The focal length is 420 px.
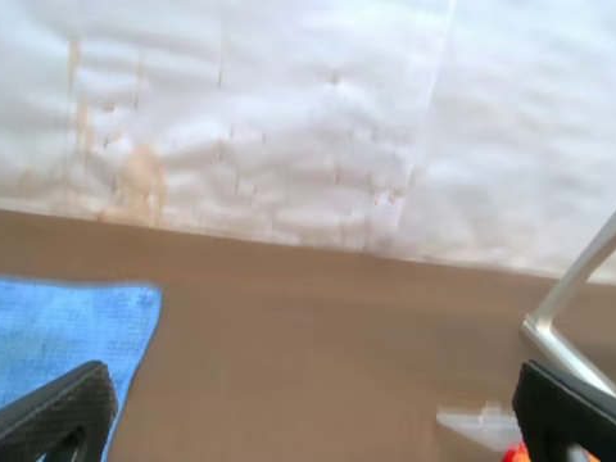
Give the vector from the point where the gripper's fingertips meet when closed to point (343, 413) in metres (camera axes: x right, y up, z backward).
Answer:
(0.031, -0.120, -0.258)

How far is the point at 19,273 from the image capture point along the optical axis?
0.441 m

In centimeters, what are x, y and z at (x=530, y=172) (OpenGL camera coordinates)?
(36.0, 9.4, -67.4)

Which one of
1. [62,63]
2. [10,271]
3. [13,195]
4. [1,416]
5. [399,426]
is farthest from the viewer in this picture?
[13,195]

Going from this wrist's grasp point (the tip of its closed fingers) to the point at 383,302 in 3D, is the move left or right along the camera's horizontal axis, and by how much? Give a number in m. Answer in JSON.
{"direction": "right", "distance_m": 0.098}

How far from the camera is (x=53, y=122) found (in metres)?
0.539

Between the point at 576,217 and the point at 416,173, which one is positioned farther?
the point at 576,217

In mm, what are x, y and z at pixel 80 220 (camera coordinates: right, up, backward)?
(-322, 15, -583)

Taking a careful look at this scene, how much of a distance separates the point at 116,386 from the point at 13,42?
0.443 metres

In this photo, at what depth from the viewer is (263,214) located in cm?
63.0

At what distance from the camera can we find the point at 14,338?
0.352 meters

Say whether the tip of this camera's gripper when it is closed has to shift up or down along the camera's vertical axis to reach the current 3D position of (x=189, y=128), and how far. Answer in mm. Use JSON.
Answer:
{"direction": "up", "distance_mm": 176}

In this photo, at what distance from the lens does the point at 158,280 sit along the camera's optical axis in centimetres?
48.4

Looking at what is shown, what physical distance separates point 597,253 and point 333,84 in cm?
38.3

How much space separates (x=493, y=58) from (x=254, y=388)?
552mm

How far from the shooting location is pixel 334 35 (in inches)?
21.89

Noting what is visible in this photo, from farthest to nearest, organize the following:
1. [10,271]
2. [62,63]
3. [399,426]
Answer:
[62,63] → [10,271] → [399,426]

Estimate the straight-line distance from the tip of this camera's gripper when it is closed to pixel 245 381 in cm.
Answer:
29.3

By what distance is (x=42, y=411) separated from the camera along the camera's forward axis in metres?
0.076

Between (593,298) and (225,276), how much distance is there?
2.000 ft

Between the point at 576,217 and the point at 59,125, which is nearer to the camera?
the point at 59,125

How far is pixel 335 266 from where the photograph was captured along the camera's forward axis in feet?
1.997

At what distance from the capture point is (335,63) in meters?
0.569

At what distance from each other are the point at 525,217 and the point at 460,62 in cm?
28.5

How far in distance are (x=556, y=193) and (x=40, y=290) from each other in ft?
2.460

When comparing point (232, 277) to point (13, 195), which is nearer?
point (232, 277)

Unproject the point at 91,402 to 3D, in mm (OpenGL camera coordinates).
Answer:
(-48, -38, -91)
